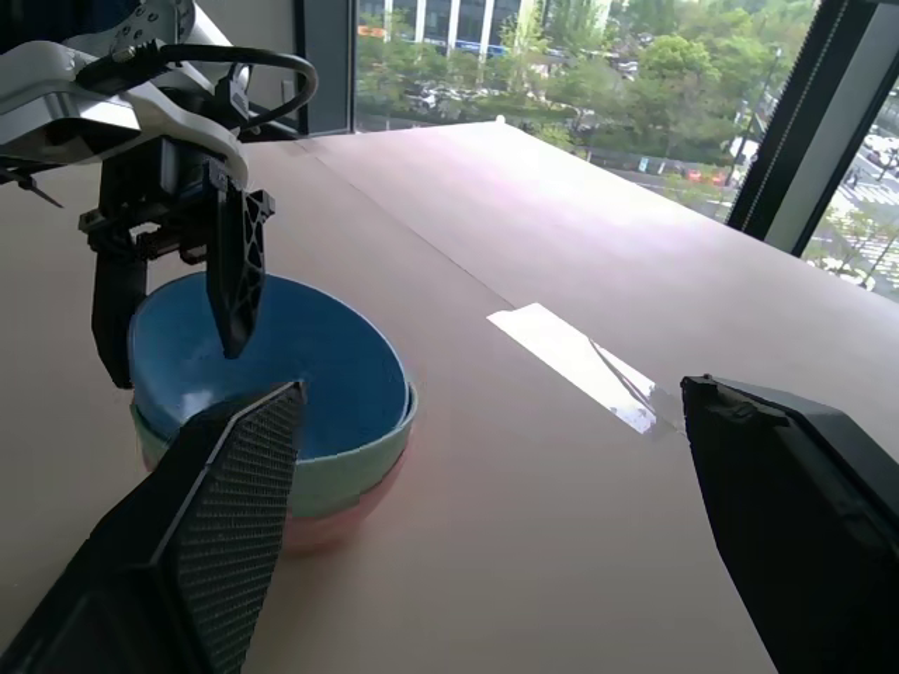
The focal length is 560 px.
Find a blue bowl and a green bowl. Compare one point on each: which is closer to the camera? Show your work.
Blue bowl: at (311, 337), depth ≈ 29.2 cm
Green bowl: at (329, 483), depth ≈ 21.8 cm
Compare the depths: 21.8 < 29.2
Closer to the camera: green bowl
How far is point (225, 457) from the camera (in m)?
0.07
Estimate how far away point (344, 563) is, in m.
0.27
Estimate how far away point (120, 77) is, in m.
0.18
